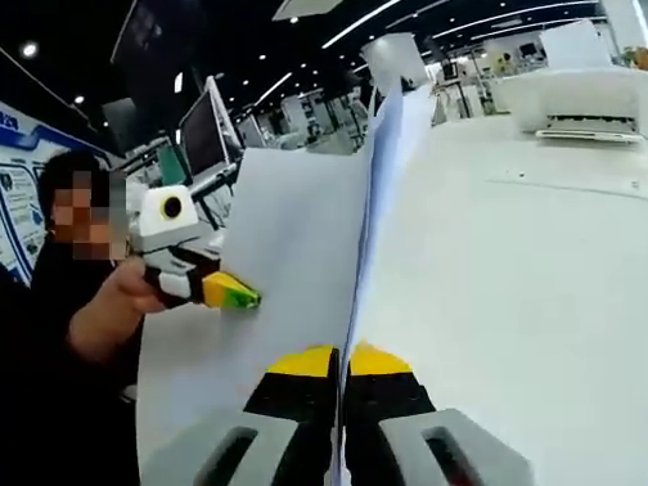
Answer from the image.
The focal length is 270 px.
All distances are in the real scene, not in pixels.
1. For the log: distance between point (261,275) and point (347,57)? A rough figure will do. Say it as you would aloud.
Two hundred thirty inches.
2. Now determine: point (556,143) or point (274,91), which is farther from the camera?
Point (274,91).
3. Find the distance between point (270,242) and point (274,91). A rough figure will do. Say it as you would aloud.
Two hundred seventeen inches.
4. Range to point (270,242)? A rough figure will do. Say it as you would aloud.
Eight inches.
